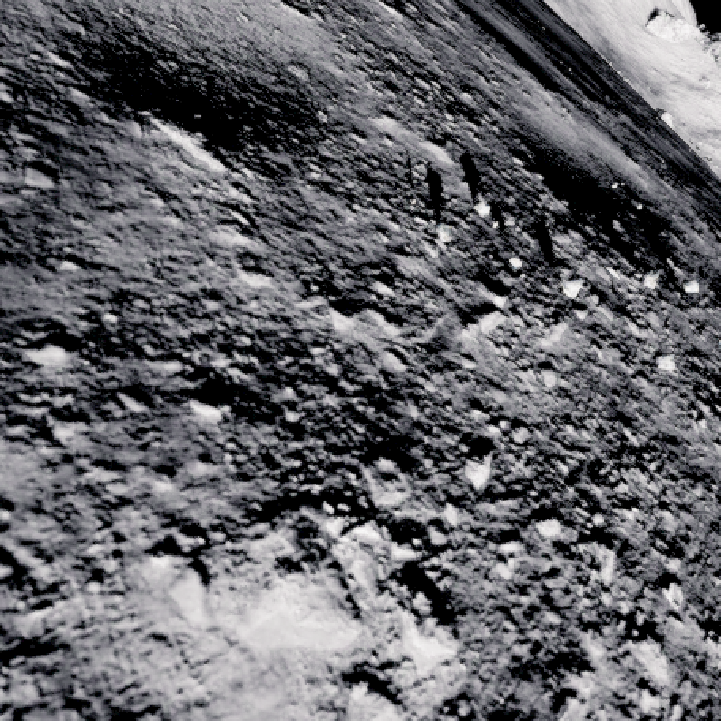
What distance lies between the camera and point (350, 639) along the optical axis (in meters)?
0.62

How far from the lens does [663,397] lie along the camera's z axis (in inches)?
49.5

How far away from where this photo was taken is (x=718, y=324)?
5.86 feet

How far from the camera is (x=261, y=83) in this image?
39.8 inches

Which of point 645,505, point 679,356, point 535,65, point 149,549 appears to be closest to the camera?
point 149,549

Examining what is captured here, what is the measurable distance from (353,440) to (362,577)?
0.17 metres

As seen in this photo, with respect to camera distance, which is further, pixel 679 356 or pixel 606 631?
pixel 679 356

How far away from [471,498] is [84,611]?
496 mm

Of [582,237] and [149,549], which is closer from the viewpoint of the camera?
[149,549]

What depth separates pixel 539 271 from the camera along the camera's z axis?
1.24 m

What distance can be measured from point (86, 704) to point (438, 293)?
0.75 meters

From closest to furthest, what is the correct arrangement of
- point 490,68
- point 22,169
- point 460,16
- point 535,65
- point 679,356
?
point 22,169 → point 679,356 → point 490,68 → point 460,16 → point 535,65

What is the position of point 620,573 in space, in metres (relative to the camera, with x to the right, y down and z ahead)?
(0.44, 0.36, 0.86)

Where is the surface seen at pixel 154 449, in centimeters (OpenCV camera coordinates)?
(-23, 10, 62)

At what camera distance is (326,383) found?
759 millimetres

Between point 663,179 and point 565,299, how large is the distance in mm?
2007

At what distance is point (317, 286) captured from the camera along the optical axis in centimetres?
83

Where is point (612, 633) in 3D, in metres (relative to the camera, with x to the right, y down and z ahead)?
(0.39, 0.41, 0.79)

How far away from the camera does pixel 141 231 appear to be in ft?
2.40

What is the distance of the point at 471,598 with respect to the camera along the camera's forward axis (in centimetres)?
71

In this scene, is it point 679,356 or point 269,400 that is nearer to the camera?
point 269,400

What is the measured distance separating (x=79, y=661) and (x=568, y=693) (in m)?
0.60

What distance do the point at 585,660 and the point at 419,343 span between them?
52 cm
